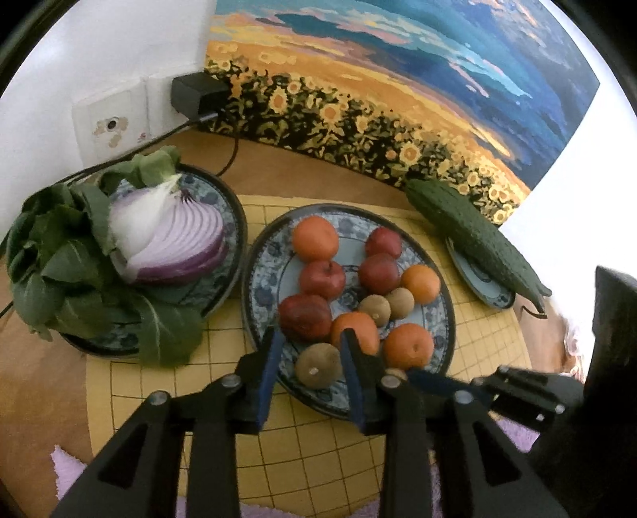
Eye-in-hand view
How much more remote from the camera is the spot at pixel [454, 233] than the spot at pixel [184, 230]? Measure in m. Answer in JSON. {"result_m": 0.110}
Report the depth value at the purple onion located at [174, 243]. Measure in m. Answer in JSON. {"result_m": 0.112}
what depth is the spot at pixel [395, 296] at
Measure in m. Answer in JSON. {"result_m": 0.168}
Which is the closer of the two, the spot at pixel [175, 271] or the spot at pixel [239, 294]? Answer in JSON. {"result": "spot at pixel [175, 271]"}
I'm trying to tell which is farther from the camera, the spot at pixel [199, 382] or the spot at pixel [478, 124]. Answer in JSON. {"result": "spot at pixel [478, 124]"}
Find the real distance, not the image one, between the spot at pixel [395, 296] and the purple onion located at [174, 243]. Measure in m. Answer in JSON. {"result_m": 0.147}
